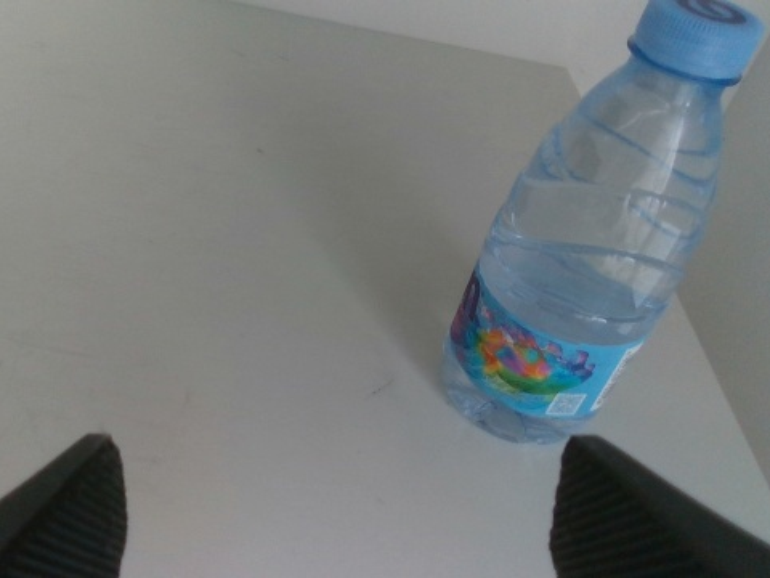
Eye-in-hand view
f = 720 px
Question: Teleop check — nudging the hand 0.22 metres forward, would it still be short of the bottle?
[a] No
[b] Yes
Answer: a

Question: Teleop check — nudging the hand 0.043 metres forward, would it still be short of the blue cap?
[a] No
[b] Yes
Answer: b

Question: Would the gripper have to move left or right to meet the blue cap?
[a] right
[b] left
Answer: a

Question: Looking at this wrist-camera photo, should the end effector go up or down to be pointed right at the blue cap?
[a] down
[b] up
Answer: b

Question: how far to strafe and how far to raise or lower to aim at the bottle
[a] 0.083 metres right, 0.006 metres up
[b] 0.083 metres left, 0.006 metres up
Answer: a

